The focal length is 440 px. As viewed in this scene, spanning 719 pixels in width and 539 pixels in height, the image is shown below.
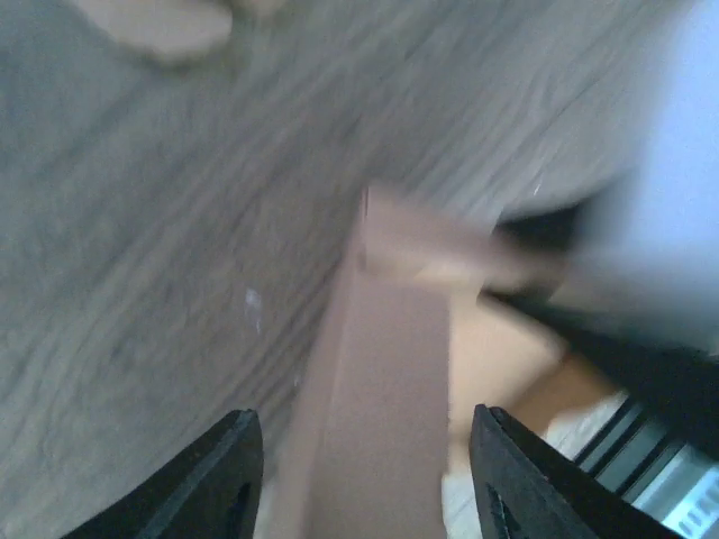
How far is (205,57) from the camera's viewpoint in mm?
274

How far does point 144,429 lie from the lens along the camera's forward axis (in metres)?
0.29

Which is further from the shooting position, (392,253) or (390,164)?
(390,164)

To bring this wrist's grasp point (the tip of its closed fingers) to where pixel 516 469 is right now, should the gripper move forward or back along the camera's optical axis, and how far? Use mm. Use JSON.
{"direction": "back", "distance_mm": 22}

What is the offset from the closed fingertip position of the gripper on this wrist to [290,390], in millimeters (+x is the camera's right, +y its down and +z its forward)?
(-51, 45, 205)

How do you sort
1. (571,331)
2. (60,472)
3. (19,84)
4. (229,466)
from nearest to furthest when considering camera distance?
(229,466) < (571,331) < (19,84) < (60,472)

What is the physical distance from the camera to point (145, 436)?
28.9 cm

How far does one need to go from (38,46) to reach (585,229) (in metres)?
0.32

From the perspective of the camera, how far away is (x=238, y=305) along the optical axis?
0.29m

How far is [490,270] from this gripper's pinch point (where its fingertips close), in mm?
61

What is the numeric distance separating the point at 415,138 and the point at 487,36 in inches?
3.38

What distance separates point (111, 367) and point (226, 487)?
0.25 m

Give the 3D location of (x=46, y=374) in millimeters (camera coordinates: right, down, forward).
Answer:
(-202, 64, 277)

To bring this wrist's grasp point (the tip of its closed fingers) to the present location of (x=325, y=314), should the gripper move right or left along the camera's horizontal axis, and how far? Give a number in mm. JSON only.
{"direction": "left", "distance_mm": 27}

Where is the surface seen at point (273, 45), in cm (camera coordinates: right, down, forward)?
(-5.8, -14.5, 27.9)

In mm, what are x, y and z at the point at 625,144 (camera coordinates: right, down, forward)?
(190, -94, 318)

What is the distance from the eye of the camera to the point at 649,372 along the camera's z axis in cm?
9.4

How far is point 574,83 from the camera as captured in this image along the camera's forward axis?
308mm

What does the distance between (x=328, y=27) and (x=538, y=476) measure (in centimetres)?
29.2

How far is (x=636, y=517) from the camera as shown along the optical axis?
53 millimetres

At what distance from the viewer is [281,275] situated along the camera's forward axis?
11.51 inches

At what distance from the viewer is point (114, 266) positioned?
0.909 feet

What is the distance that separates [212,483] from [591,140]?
33.4cm

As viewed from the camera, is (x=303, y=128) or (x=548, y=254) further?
(x=303, y=128)

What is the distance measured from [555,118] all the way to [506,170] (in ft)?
0.17

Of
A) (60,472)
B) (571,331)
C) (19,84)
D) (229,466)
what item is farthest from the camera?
(60,472)

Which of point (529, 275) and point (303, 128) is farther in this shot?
point (303, 128)
